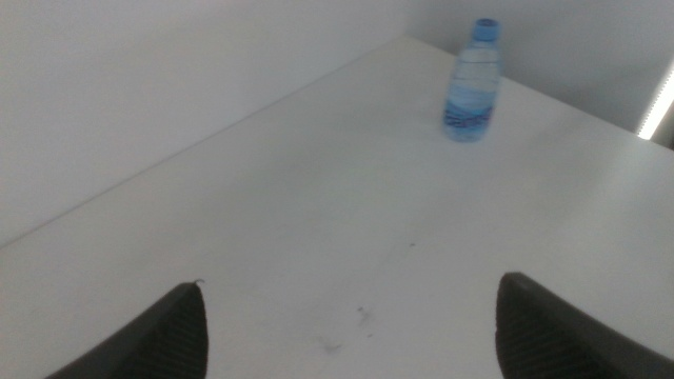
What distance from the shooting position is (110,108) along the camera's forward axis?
0.583 metres

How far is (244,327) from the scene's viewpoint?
0.488 m

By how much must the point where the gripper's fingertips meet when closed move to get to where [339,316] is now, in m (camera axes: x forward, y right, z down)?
(0.373, -0.002, 0.100)

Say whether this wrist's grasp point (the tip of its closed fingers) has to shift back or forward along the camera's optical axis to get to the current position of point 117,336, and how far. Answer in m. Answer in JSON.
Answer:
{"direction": "back", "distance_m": 0.029}

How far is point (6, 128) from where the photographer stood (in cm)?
51.1

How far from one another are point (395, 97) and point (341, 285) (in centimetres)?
34.4

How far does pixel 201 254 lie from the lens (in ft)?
1.834

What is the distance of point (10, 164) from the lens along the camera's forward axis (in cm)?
53.5

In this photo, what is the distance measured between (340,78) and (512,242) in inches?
15.67

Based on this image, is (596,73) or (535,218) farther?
(596,73)

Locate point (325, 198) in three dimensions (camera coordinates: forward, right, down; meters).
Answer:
(0.608, -0.015, 0.012)

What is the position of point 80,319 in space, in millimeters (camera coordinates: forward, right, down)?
(506, -271, 137)

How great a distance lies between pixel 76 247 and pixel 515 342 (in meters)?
0.588

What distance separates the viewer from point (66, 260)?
563 mm

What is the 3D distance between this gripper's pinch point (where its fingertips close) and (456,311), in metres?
0.399

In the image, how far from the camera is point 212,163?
67.5cm

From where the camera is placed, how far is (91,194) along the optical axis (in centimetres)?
62.8

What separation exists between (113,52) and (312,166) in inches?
10.83

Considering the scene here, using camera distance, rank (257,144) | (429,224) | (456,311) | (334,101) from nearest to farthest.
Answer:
(456,311), (429,224), (257,144), (334,101)

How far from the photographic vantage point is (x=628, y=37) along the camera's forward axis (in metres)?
0.733

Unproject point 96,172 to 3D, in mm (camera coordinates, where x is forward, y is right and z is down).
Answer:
(616, -310, -22)

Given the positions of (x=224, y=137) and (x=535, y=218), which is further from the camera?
(x=224, y=137)

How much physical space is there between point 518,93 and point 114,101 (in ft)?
1.885

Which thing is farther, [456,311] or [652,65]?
[652,65]

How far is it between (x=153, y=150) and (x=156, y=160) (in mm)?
18

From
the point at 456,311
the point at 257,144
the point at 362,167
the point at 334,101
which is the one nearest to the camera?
the point at 456,311

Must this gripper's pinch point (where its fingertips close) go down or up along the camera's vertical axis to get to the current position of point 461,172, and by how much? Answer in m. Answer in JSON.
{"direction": "up", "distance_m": 0.053}
